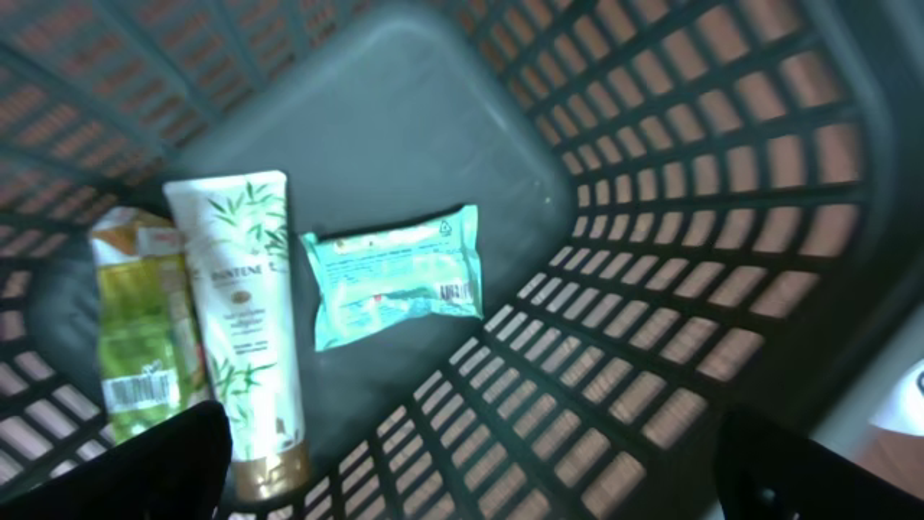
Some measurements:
If you tore the picture into two strips with a vertical tear separating the green packet at (x=396, y=275) from the white tube, which strip would the green packet at (x=396, y=275) be on, the right or left strip? -> Right
Could the gripper sweep through the whole left half of the photo and hit the white tube? -> Yes
